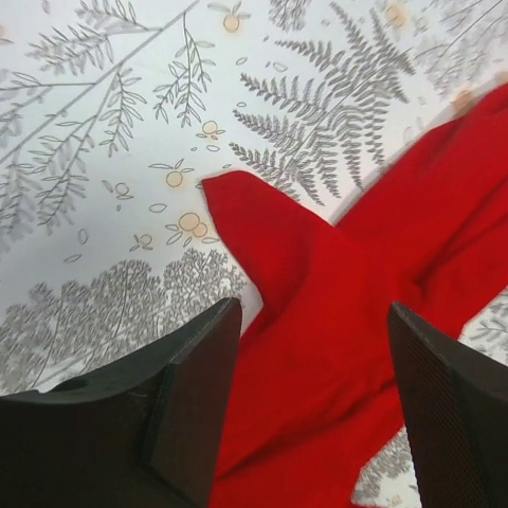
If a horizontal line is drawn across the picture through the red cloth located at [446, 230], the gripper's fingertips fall below it.
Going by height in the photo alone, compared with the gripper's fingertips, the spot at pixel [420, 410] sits lower.
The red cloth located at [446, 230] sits 29 cm from the camera.
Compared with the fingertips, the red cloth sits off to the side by 9 cm to the right.
